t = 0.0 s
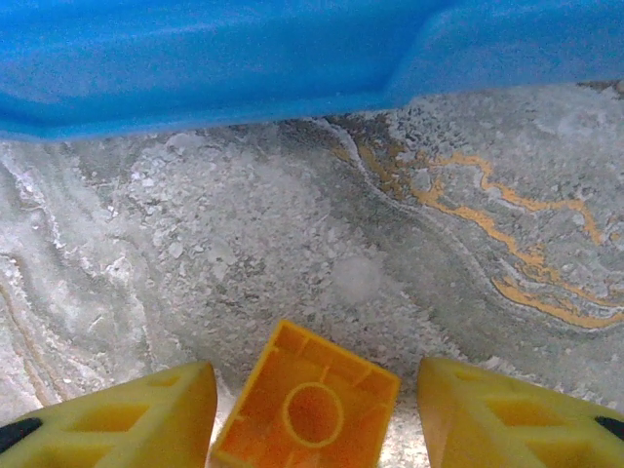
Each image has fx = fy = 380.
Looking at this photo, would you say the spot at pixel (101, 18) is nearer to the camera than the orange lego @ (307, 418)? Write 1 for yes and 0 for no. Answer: 1
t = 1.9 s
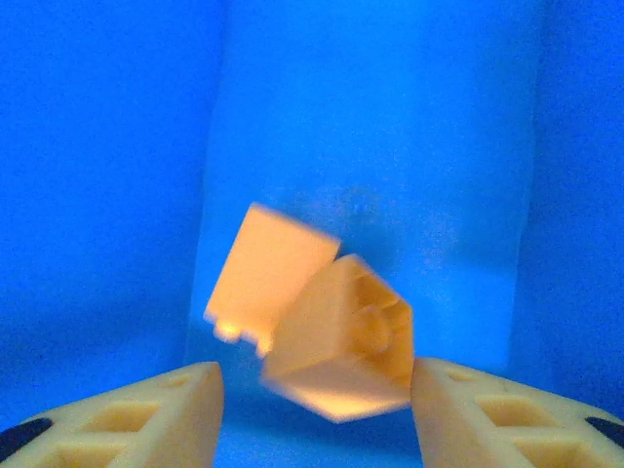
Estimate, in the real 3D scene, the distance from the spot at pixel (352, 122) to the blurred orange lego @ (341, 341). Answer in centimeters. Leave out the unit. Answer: 9.2
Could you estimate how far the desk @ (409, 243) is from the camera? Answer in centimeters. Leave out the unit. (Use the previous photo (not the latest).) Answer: 9.3
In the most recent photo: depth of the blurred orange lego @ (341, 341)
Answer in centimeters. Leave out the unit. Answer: 8.8
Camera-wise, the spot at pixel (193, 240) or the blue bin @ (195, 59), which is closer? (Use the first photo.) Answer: blue bin @ (195, 59)
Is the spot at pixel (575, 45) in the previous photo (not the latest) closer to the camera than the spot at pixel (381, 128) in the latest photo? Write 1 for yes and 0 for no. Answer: 1
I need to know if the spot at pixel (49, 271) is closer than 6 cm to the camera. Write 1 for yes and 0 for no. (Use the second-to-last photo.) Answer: 0
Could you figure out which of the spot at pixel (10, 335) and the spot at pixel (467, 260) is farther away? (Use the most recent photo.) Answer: spot at pixel (467, 260)
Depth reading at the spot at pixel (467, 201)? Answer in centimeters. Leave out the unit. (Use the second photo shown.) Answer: 14.2
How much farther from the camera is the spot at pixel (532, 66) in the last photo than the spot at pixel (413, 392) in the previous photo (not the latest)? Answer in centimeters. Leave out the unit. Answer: 4.4
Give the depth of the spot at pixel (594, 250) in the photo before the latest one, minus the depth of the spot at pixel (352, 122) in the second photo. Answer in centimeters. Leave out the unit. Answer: -6.0
